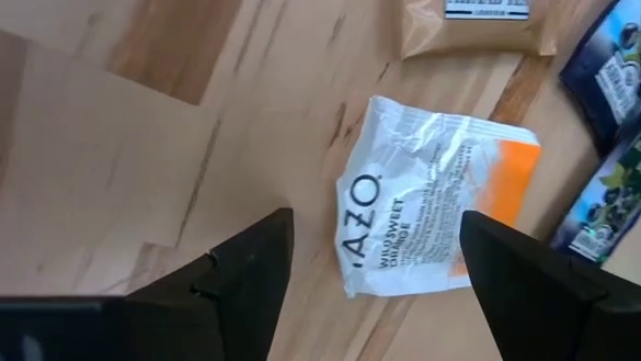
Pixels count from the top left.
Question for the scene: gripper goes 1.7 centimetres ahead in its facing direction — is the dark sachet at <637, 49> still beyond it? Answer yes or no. yes
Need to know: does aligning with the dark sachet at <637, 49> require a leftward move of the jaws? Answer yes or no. no
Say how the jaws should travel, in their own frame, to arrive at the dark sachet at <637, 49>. 9.5 centimetres to the right, 5.2 centimetres up and 4.1 centimetres forward
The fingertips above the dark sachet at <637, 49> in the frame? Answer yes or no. no
